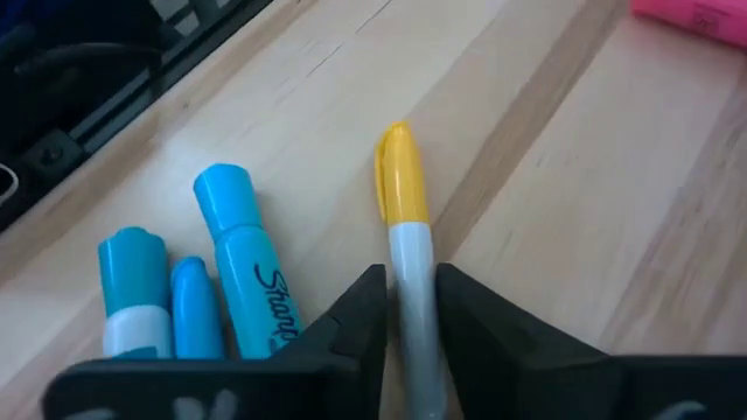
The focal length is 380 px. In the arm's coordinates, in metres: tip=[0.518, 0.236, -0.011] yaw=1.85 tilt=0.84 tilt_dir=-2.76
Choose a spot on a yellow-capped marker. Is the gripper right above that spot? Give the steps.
Yellow-capped marker: at (403, 222)
Spot straight below the gripper: (412, 277)
Gap right in the image ≈ -0.001 m
Gap up in the image ≈ 0.010 m
Image right, in the arm's axes = (cos(yaw), sin(yaw)) = (cos(1.85), sin(1.85)) = (-0.276, 0.961)
Image up, in the arm's axes = (-sin(yaw), cos(yaw)) = (-0.961, -0.276)
Move = gap right × image right + gap up × image up = -0.001 × (-0.276, 0.961) + 0.010 × (-0.961, -0.276) = (-0.009, -0.004) m
Goal = tip + move = (0.518, 0.236) + (-0.009, -0.004) = (0.509, 0.232) m
Length of the move = √((-0.009)² + (-0.004)²) = 0.010 m
Lined up (within 0.02 m)? 0.010 < 0.02, so yes
